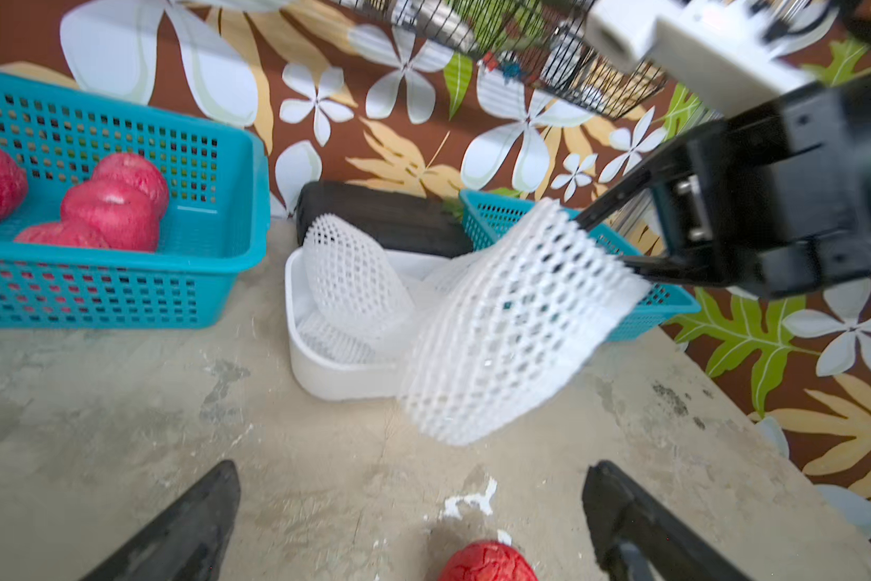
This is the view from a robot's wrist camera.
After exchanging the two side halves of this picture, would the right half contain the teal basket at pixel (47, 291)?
yes
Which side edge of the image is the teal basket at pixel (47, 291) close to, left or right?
left
